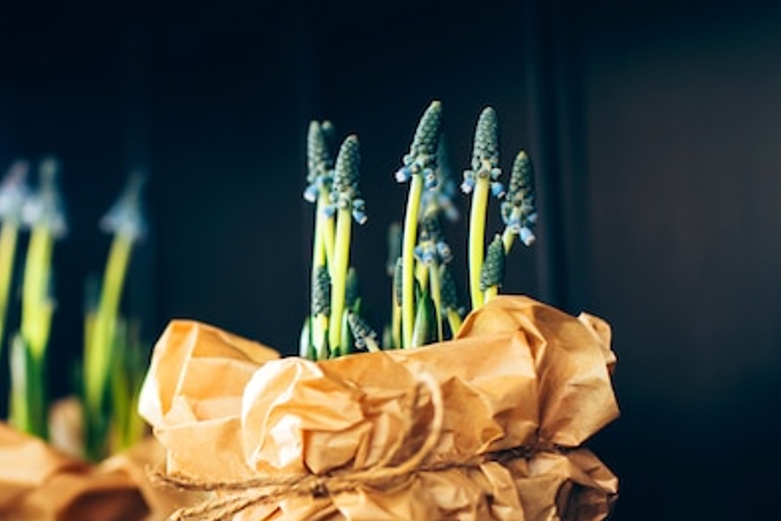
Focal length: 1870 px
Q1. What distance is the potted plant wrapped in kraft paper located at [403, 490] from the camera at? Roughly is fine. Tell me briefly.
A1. Depth: 54 cm.

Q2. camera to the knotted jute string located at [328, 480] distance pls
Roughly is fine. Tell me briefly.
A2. The depth is 55 cm.

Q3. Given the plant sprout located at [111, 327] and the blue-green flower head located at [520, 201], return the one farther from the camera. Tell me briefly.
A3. It's the plant sprout.

